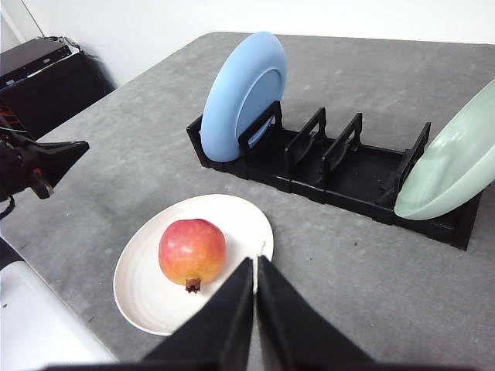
To grasp the pomegranate, the gripper must open about 7.9 cm.
Going straight from the white plate seen at (x=147, y=286) to the pomegranate seen at (x=192, y=251) covers 9.5 cm.
